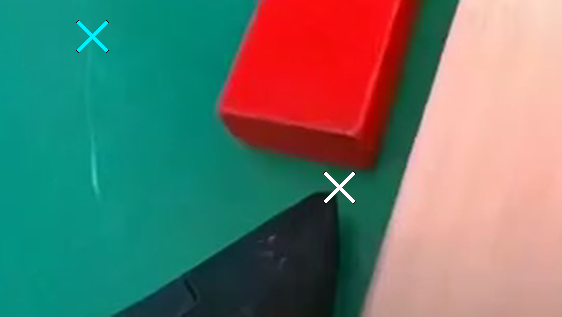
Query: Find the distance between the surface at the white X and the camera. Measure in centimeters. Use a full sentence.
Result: The surface at the white X is at a depth of 11.0 cm.
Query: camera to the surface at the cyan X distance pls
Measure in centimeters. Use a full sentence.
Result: The camera is separated from the surface at the cyan X by 13.3 cm.
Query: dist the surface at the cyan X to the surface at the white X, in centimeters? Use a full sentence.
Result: Measured point to point, the surface at the cyan X and the surface at the white X are 5.6 cm apart.
